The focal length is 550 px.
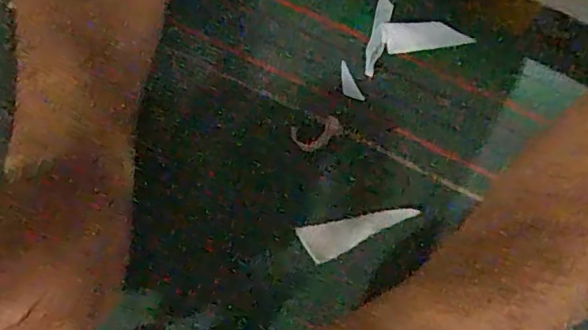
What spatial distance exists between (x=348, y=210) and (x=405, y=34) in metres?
0.116

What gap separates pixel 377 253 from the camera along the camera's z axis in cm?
28.7

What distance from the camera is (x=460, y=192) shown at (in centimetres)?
29.8

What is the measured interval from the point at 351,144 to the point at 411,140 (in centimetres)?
3.5

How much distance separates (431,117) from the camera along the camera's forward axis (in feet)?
1.056

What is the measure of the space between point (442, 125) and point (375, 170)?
0.166ft

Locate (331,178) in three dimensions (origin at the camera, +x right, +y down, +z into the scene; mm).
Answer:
(21, 8, 305)

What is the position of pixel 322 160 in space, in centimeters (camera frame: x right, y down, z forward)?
(1.6, -0.2, 30.8)

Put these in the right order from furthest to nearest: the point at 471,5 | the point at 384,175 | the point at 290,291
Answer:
the point at 471,5 → the point at 384,175 → the point at 290,291

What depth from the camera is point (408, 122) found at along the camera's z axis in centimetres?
32.0

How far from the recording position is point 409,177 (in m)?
0.305

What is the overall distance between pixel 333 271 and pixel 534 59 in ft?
0.584

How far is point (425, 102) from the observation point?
12.82 inches

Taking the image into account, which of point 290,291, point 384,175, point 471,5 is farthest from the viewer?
point 471,5

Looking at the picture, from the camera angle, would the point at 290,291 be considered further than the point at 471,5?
No

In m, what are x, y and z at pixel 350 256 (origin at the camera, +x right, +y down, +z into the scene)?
(0.030, 0.048, 0.286)

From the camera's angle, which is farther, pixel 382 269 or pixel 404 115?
pixel 404 115

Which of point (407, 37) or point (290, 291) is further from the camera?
point (407, 37)

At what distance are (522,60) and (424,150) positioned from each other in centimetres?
8.6

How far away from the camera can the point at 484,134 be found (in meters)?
0.315

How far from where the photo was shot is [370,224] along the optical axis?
0.294m

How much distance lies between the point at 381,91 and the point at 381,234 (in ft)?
0.291

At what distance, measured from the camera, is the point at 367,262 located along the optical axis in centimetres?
28.5
